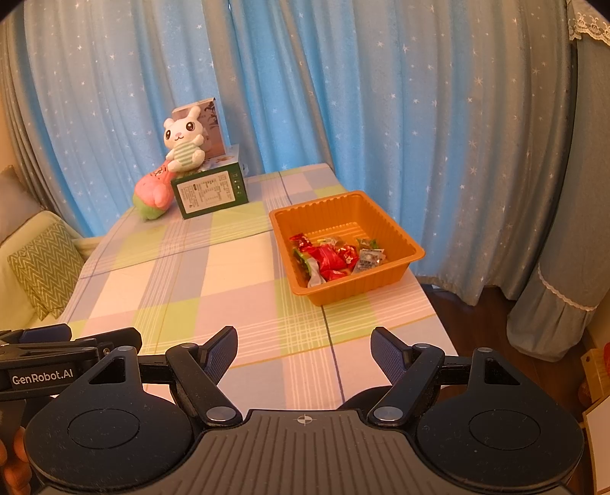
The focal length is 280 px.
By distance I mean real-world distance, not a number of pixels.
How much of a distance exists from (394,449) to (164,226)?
2.851ft

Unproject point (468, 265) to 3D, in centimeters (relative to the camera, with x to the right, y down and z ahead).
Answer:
(79.8, 0.7, 122.5)

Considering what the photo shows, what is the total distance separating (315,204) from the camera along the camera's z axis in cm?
61.5

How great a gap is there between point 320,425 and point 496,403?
4.4 cm

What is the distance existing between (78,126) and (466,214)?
189.9 centimetres

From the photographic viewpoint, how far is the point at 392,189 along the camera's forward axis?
3.425 ft

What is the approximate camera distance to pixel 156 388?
1.150 feet

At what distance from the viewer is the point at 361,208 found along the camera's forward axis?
2.010ft

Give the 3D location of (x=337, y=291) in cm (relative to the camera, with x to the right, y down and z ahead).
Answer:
(5.2, 4.2, 43.4)

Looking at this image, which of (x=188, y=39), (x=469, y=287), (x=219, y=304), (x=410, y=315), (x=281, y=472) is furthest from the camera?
(x=469, y=287)

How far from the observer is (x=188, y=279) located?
22.51 inches

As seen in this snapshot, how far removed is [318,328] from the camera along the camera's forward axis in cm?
42.8

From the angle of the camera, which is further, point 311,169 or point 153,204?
point 311,169

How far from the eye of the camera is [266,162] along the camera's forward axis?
1058 millimetres

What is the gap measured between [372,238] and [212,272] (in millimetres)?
339

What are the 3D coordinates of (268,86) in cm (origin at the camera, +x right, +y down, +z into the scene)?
(-12.6, -64.8, 89.6)

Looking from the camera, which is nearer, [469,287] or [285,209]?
[285,209]

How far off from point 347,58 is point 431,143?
0.446 metres

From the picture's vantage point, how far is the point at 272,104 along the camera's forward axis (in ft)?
3.100

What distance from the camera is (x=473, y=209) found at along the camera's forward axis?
1.060 m

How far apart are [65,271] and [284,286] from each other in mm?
1334

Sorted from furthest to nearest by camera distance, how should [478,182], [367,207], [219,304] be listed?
[478,182] → [367,207] → [219,304]
